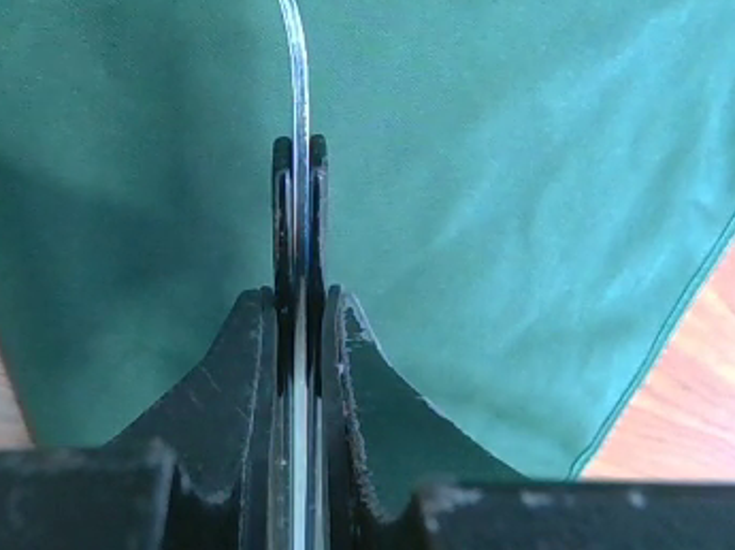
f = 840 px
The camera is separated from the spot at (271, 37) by 5.9 inches.
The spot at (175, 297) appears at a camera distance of 6.4 inches.
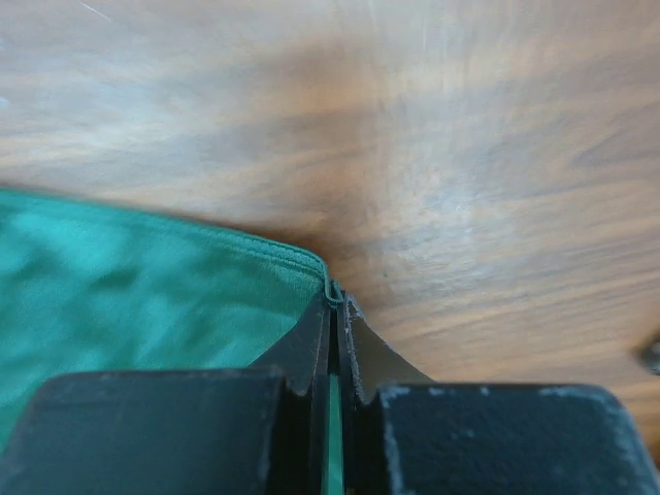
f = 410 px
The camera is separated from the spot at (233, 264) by 6.4 inches.
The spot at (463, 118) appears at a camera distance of 5.7 inches.
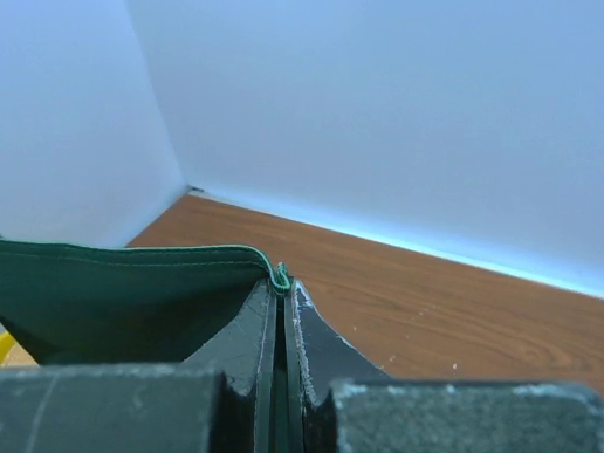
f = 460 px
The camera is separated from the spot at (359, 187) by 36.4 inches.
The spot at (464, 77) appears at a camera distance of 27.2 inches.
